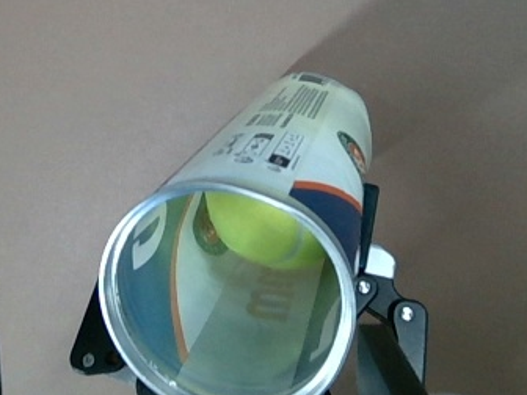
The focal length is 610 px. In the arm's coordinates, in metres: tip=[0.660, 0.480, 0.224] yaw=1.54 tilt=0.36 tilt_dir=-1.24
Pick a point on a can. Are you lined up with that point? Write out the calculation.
Can: pixel (231, 301)
Going straight down, the gripper lands at: (243, 242)
Offset right in the picture ≈ 0.002 m
Offset up in the picture ≈ -0.012 m
Picture right, in the arm's axes = (cos(yaw), sin(yaw)) = (cos(1.54), sin(1.54)) = (0.031, 1.000)
Picture up, in the arm's axes = (-sin(yaw), cos(yaw)) = (-1.000, 0.031)
Move = offset right * picture right + offset up * picture up = 0.002 * (0.031, 1.000) + (-0.012) * (-1.000, 0.031) = (0.012, 0.002) m
New position = tip + move = (0.660, 0.480) + (0.012, 0.002) = (0.672, 0.482) m
Length of the move = sqrt(0.012^2 + 0.002^2) = 0.012 m
Lined up (within 0.02 m)? 0.012 < 0.02, so yes
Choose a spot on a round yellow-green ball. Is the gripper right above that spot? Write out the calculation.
Round yellow-green ball: pixel (254, 223)
Going straight down, the gripper lands at: (243, 242)
Offset right in the picture ≈ 0.005 m
Offset up in the picture ≈ 0.008 m
Picture right, in the arm's axes = (cos(yaw), sin(yaw)) = (cos(1.54), sin(1.54)) = (0.031, 1.000)
Picture up, in the arm's axes = (-sin(yaw), cos(yaw)) = (-1.000, 0.031)
Move = offset right * picture right + offset up * picture up = 0.005 * (0.031, 1.000) + 0.008 * (-1.000, 0.031) = (-0.008, 0.005) m
New position = tip + move = (0.660, 0.480) + (-0.008, 0.005) = (0.652, 0.485) m
Length of the move = sqrt((-0.008)^2 + 0.005^2) = 0.009 m
Lined up (within 0.02 m)? 0.009 < 0.02, so yes
